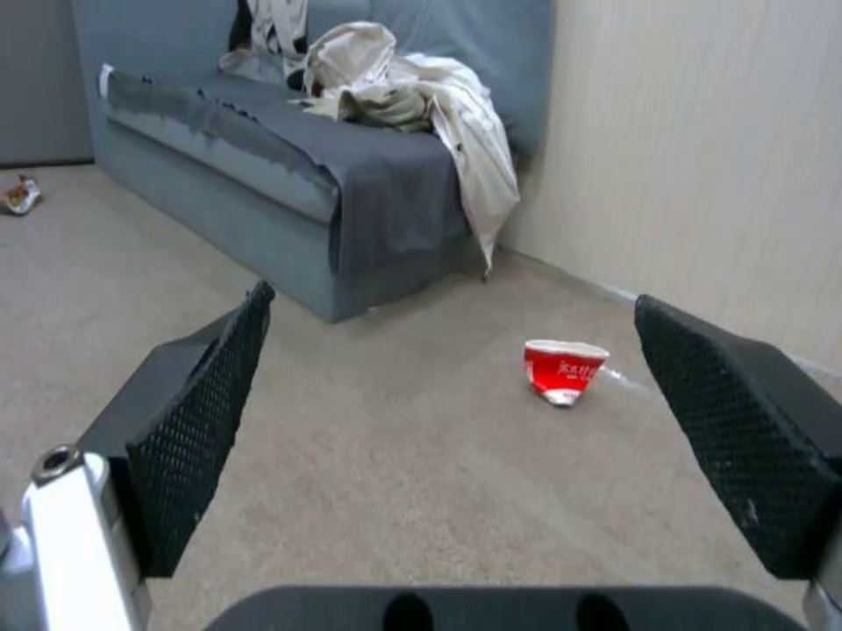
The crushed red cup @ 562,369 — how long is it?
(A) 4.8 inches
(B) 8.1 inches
A
